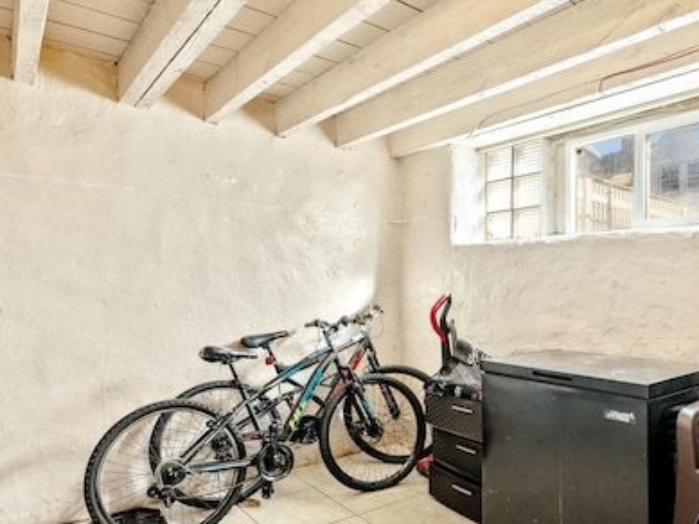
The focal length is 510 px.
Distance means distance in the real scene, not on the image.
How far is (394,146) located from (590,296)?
5.48 feet

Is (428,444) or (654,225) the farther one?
(428,444)

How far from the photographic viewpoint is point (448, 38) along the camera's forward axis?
1.84m

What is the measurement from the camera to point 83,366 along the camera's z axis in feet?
8.26

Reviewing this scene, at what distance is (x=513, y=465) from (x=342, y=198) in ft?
6.42

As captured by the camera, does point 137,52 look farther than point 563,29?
Yes

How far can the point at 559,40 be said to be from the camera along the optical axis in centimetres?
188

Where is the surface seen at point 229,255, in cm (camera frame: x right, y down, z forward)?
(-65, -3, 288)

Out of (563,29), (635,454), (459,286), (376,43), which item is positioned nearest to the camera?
(635,454)

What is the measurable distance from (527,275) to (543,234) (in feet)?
0.92

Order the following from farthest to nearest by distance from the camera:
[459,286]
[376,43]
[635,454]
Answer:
1. [459,286]
2. [376,43]
3. [635,454]

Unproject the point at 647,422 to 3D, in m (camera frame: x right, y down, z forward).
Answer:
(0.90, 0.49, 1.44)

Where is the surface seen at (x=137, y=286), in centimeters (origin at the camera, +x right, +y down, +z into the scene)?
(-103, 12, 264)

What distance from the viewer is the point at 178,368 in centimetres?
272

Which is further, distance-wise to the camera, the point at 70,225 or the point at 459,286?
the point at 459,286

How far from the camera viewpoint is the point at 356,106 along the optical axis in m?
3.04

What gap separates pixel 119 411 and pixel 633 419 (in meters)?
2.29

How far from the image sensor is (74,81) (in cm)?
255

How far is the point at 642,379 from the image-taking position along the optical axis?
1.52 meters

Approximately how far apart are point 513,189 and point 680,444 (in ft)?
6.12

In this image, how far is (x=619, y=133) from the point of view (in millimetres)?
2408

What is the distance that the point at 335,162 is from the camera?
3246mm

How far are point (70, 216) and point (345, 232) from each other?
1474 millimetres
